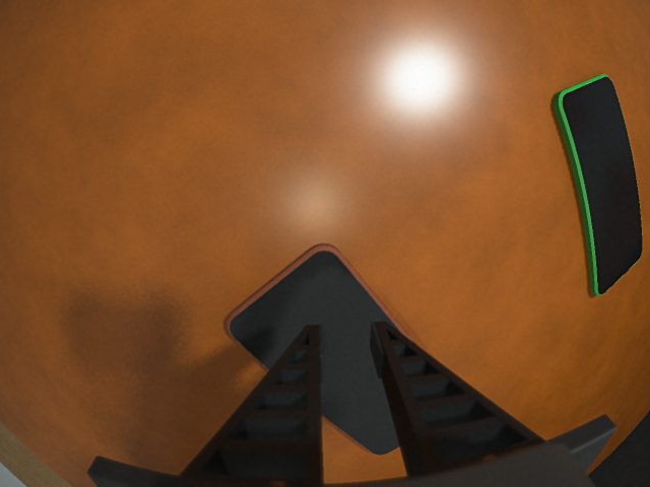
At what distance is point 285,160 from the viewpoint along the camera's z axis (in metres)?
0.14

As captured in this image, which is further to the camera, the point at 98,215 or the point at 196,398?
the point at 196,398

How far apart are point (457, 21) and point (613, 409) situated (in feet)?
1.44

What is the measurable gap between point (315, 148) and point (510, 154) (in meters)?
0.11

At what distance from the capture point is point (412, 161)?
14.7 centimetres

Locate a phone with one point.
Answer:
[345,332]

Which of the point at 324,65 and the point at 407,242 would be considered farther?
the point at 407,242

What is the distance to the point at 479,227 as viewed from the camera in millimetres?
157

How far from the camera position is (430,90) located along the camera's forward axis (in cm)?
13.9

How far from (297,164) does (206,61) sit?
0.07m

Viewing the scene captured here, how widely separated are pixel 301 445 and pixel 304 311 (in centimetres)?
9.8

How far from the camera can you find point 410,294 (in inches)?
6.45

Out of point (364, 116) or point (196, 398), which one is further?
point (196, 398)

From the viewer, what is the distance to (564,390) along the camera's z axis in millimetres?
199

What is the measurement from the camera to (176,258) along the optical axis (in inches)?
5.95

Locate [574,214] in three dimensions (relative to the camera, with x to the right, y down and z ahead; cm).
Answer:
(16.5, -1.9, 16.0)

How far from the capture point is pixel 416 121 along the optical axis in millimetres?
142

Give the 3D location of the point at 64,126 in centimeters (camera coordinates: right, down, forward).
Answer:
(-15.2, -6.9, 12.8)
